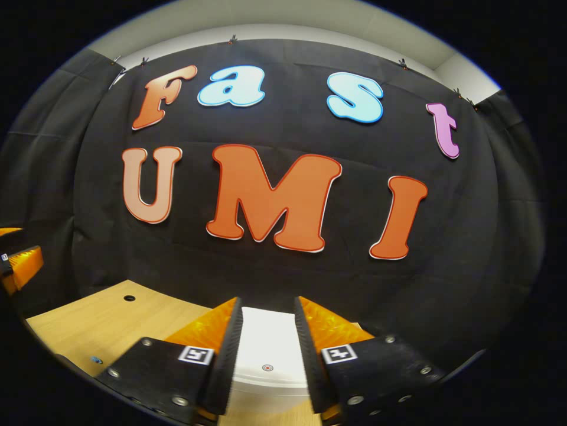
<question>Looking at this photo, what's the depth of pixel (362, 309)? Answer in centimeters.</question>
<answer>Maybe 57.4 centimeters.</answer>
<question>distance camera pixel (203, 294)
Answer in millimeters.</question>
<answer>Looks like 606 millimeters.</answer>
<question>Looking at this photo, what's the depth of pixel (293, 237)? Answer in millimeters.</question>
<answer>I'd estimate 523 millimeters.</answer>
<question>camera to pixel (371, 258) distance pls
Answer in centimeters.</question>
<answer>Roughly 53.0 centimeters from the viewpoint.</answer>
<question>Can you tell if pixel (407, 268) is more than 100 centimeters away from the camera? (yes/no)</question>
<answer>No.</answer>
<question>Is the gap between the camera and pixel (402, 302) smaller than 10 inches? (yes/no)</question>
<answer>No.</answer>
